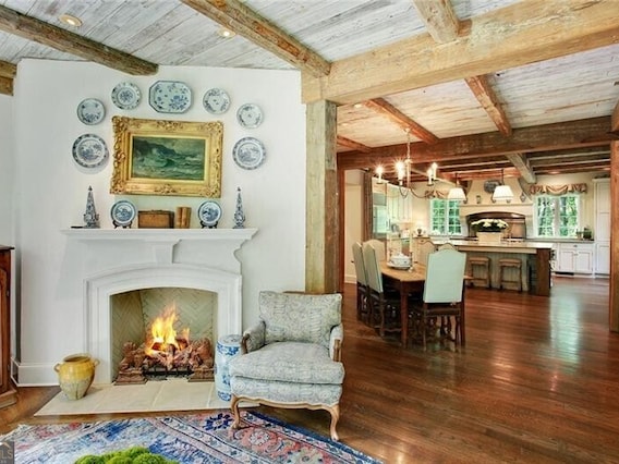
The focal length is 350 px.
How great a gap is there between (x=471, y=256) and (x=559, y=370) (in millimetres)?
4503

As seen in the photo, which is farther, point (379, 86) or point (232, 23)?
point (379, 86)

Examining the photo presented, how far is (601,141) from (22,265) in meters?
6.43

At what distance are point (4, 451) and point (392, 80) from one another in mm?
3081

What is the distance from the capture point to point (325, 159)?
317 cm

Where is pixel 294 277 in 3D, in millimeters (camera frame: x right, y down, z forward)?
(-139, 418, 3276)

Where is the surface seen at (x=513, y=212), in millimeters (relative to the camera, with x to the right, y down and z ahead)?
(5817, -545, 10363)

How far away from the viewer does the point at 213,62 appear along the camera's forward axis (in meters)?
3.08

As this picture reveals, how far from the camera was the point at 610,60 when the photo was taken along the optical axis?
10.1 ft

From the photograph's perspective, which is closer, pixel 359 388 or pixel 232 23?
pixel 232 23

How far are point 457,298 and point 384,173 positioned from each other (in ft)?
17.4

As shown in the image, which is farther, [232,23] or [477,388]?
[477,388]

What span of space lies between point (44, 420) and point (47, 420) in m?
0.02

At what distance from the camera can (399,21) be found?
2421 millimetres

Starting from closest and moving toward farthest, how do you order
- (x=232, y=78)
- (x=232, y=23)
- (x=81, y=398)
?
(x=232, y=23)
(x=81, y=398)
(x=232, y=78)

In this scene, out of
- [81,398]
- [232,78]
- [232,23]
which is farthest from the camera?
[232,78]

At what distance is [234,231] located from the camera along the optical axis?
299cm

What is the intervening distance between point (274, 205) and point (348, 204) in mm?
5105

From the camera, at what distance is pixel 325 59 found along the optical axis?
3.01 meters

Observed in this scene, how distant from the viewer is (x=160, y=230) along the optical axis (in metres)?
2.89

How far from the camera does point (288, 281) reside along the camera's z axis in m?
3.28

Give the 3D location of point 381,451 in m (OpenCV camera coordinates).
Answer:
(0.44, 1.34, 2.18)

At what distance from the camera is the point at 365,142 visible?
5.90 meters
